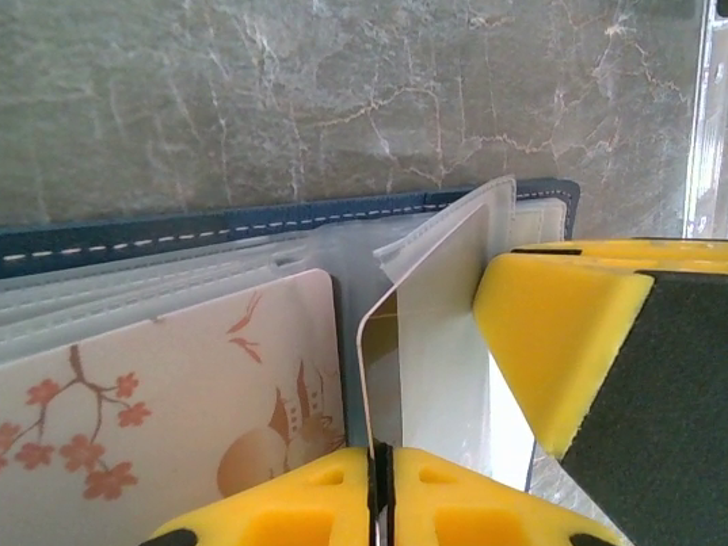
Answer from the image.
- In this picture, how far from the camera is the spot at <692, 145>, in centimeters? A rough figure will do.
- approx. 19 cm
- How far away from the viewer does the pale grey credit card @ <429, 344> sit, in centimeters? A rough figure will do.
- approx. 11 cm
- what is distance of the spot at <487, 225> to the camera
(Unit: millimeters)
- approx. 116 mm
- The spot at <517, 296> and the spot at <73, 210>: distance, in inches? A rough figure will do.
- approx. 3 in
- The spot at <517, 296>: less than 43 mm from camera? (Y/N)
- N
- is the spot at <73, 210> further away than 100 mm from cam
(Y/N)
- N
